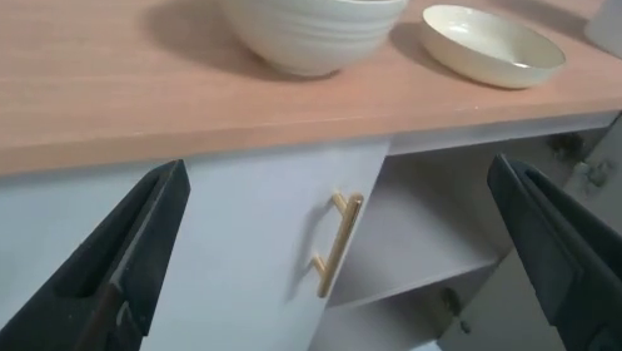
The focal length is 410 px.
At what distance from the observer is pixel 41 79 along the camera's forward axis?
20.9 cm

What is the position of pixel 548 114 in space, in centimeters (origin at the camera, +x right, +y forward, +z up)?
(20.2, 34.7, 5.2)

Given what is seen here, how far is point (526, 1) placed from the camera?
25.08 inches

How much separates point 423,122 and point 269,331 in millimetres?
322

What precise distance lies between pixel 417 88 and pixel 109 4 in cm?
23.8

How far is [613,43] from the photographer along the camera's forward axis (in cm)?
48.7

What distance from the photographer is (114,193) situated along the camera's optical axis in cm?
23.3

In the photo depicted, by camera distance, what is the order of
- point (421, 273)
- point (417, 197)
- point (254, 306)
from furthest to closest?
point (417, 197), point (421, 273), point (254, 306)

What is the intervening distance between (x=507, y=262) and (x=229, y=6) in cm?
60.6

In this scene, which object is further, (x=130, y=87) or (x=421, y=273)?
(x=421, y=273)

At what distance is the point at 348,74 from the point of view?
297mm

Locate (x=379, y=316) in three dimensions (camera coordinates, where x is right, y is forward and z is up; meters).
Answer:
(0.146, 0.855, -0.299)

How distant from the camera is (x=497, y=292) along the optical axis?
691 mm

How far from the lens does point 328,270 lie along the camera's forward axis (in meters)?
0.380

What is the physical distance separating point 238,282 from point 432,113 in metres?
0.228

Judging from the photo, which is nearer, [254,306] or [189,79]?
[189,79]

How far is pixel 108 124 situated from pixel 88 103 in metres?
0.021

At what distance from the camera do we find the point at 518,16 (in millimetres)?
556

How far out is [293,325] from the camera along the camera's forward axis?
0.492 meters

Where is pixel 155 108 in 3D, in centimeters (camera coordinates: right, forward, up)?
(-8.0, 21.1, 3.4)

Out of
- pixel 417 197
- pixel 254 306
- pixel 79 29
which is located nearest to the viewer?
pixel 79 29

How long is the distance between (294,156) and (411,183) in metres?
0.558

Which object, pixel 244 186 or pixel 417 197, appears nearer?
pixel 244 186
